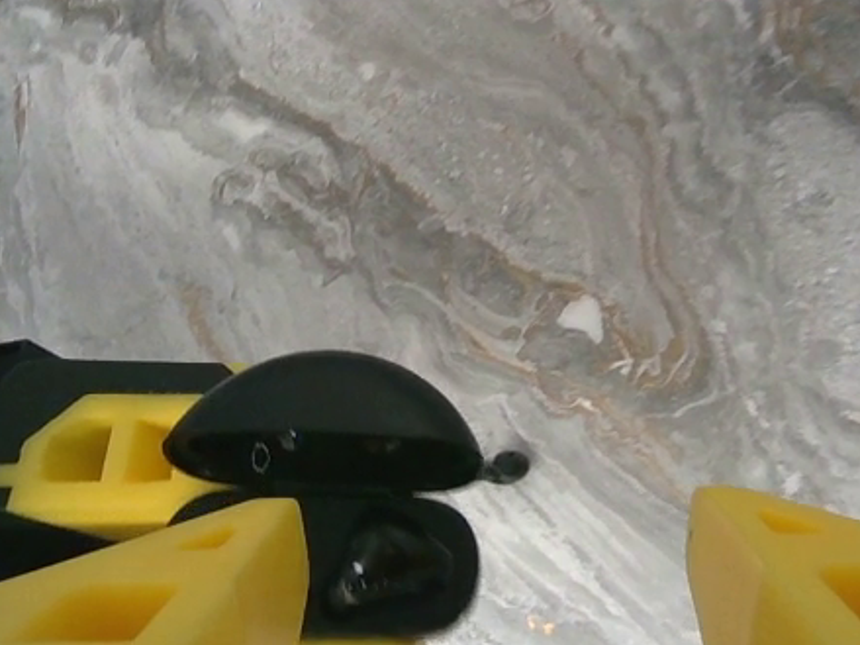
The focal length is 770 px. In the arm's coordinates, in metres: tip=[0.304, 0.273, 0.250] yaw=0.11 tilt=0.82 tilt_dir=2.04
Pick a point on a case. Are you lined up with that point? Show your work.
Case: pixel (416, 542)
Going straight down, the gripper lands at: (706, 496)
Offset right in the picture ≈ -0.019 m
Offset up in the picture ≈ -0.003 m
Picture right, in the arm's axes = (cos(yaw), sin(yaw)) = (cos(0.11), sin(0.11)) = (0.994, 0.110)
Picture up, in the arm's axes = (-sin(yaw), cos(yaw)) = (-0.110, 0.994)
Move = offset right * picture right + offset up * picture up = -0.019 * (0.994, 0.110) + (-0.003) * (-0.110, 0.994) = (-0.019, -0.005) m
Goal = tip + move = (0.304, 0.273) + (-0.019, -0.005) = (0.285, 0.268) m
Distance to move = sqrt((-0.019)^2 + (-0.005)^2) = 0.01965 m
Lined up (within 0.02 m)? 0.01965 < 0.02, so yes
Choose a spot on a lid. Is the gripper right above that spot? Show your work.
Lid: pixel (328, 424)
Going straight down, the gripper lands at: (706, 496)
Offset right in the picture ≈ -0.026 m
Offset up in the picture ≈ 0.014 m
Picture right, in the arm's axes = (cos(yaw), sin(yaw)) = (cos(0.11), sin(0.11)) = (0.994, 0.110)
Picture up, in the arm's axes = (-sin(yaw), cos(yaw)) = (-0.110, 0.994)
Move = offset right * picture right + offset up * picture up = -0.026 * (0.994, 0.110) + 0.014 * (-0.110, 0.994) = (-0.027, 0.011) m
Goal = tip + move = (0.304, 0.273) + (-0.027, 0.011) = (0.277, 0.284) m
Distance to move = sqrt((-0.027)^2 + 0.011^2) = 0.029 m
Lined up (within 0.02 m)? 0.029 >= 0.02, so no
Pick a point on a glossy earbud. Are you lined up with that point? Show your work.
Glossy earbud: pixel (371, 561)
Going straight down, the gripper lands at: (706, 496)
Offset right in the picture ≈ -0.025 m
Offset up in the picture ≈ -0.005 m
Picture right, in the arm's axes = (cos(yaw), sin(yaw)) = (cos(0.11), sin(0.11)) = (0.994, 0.110)
Picture up, in the arm's axes = (-sin(yaw), cos(yaw)) = (-0.110, 0.994)
Move = offset right * picture right + offset up * picture up = -0.025 * (0.994, 0.110) + (-0.005) * (-0.110, 0.994) = (-0.024, -0.008) m
Goal = tip + move = (0.304, 0.273) + (-0.024, -0.008) = (0.280, 0.265) m
Distance to move = sqrt((-0.024)^2 + (-0.008)^2) = 0.025 m
Lined up (within 0.02 m)? 0.025 >= 0.02, so no
